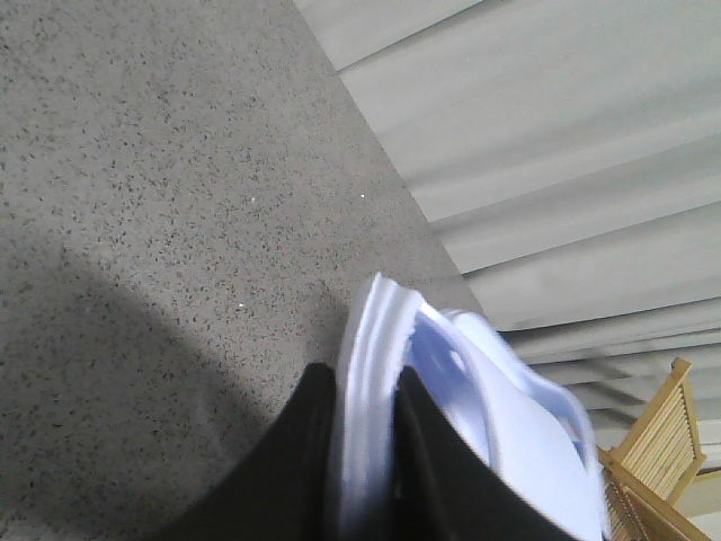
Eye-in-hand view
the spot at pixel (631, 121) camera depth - 24.0 in
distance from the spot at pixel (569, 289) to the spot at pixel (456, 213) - 10.3 in
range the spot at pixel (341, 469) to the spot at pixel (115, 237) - 9.0 in
